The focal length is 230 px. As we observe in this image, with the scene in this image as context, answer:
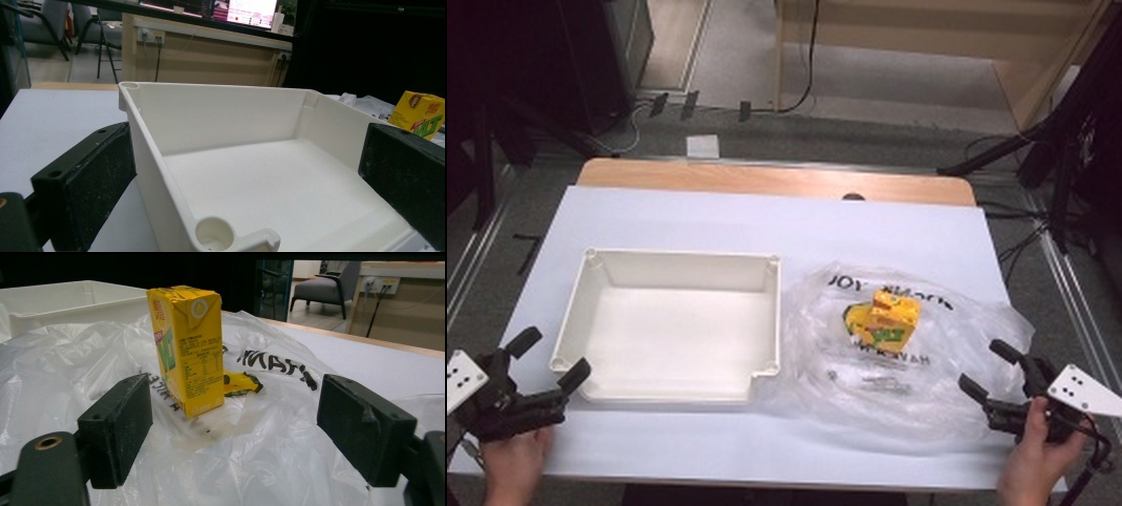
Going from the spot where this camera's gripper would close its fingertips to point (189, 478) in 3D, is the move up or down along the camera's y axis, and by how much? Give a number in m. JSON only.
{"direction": "down", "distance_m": 0.059}

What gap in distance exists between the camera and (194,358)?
18.8 centimetres

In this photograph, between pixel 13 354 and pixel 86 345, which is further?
pixel 86 345

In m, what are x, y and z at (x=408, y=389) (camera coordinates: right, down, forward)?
(0.202, 0.011, 0.244)

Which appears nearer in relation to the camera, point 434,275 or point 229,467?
point 229,467

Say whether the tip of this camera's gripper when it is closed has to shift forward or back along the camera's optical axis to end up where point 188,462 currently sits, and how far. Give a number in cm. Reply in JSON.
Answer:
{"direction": "forward", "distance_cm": 5.0}

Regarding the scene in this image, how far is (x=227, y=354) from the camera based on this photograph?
310 mm

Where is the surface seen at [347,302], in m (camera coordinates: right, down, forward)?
(1.771, -1.082, 3.189)

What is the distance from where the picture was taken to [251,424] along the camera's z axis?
195 mm

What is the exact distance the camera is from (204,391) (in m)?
0.21

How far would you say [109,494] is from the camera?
0.14 meters

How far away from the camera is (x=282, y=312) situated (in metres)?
2.11

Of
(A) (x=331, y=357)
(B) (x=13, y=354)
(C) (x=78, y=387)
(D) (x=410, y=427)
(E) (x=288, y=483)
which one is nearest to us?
(D) (x=410, y=427)

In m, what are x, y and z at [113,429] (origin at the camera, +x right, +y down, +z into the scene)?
(-0.033, 0.015, 0.069)

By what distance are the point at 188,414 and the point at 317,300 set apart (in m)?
3.14

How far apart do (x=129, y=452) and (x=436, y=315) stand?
5.113 feet

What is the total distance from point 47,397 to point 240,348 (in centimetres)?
19.4

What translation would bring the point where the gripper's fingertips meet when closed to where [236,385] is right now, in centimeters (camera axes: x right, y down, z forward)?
(0.7, 0.0, 13.6)

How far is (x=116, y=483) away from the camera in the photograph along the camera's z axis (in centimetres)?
7.2

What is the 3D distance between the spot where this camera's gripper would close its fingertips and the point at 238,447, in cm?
7.5

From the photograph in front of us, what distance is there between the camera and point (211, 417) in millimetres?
213

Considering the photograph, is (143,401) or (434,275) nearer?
(143,401)

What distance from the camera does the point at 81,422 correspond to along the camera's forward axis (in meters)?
0.07

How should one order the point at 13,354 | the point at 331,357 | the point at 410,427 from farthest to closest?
the point at 331,357
the point at 13,354
the point at 410,427

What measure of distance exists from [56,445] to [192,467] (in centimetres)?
10.9

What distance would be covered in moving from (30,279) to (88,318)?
0.57 metres
